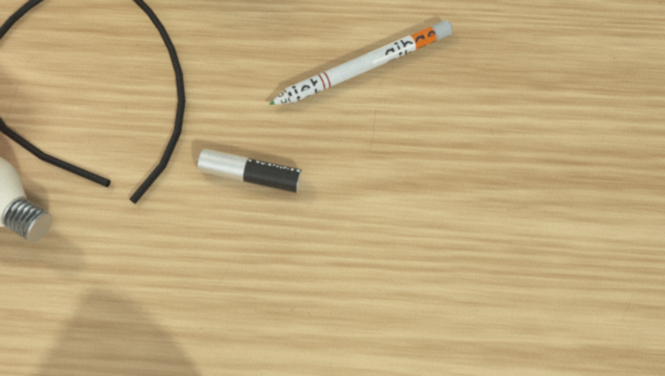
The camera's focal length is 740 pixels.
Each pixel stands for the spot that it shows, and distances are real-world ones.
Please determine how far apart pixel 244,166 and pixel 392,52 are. 8.9 centimetres
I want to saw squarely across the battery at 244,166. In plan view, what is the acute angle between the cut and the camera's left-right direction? 77°
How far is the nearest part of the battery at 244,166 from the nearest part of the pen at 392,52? 2.9 centimetres
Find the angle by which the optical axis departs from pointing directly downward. 25°
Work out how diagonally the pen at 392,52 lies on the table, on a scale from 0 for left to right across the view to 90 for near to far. 27°
